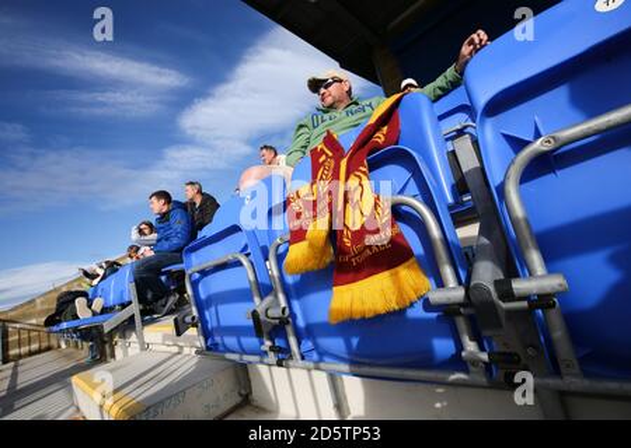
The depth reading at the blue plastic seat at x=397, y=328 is 81 centimetres.
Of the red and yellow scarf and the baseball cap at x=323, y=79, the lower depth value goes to the red and yellow scarf.
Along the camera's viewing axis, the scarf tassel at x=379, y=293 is 76 centimetres out.
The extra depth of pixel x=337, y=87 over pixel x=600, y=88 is 102 centimetres.
